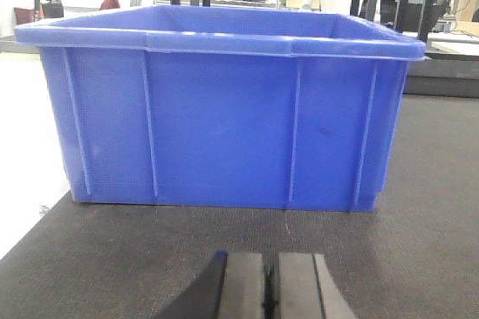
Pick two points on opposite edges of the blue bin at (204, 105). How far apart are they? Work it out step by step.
Physical span ≈ 31.3 cm
Edge pixels: (51, 101), (398, 112)
Span in the image = sqrt((398 - 51)^2 + (112 - 101)^2) = 347 px
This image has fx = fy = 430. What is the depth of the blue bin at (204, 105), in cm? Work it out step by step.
Depth = focal length * physical span / span in the image = 430 * 31.3 / 347 = 38.8 cm
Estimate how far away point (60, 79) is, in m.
0.37
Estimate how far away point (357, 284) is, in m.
0.34
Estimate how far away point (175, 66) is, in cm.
37.0
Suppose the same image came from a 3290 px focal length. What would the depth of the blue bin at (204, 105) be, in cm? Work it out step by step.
Depth = focal length * physical span / span in the image = 3290 * 31.3 / 347 = 296.8 cm
